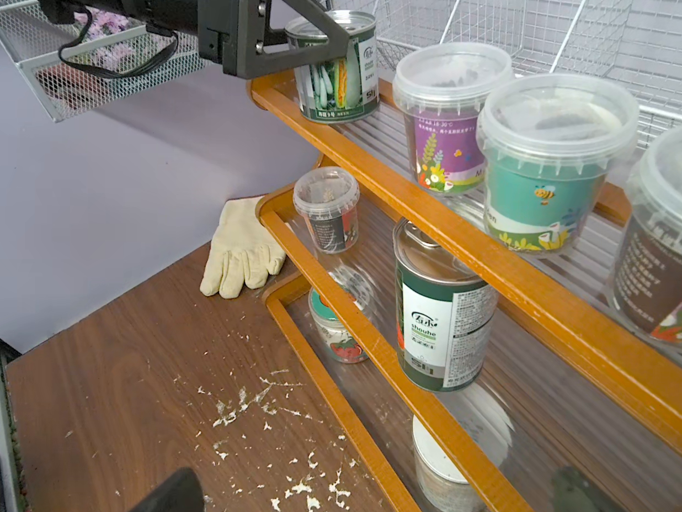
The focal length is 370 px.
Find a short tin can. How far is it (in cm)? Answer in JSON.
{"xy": [445, 300], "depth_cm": 22.3}
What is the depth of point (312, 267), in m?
0.403
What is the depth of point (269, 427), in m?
0.461
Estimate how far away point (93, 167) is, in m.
0.583
